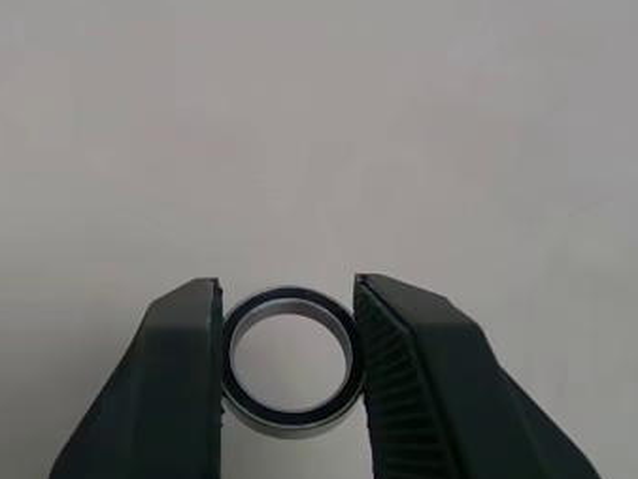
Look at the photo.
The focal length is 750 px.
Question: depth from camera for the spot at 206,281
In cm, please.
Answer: 9.2 cm

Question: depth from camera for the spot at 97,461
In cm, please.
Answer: 6.4 cm

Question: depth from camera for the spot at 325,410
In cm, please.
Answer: 9.4 cm

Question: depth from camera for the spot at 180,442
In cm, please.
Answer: 6.4 cm

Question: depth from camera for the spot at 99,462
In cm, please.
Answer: 6.4 cm

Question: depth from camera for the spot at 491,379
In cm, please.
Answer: 7.3 cm

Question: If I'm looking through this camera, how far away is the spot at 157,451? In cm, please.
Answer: 6.3 cm

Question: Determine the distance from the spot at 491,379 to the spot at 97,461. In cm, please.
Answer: 3.7 cm

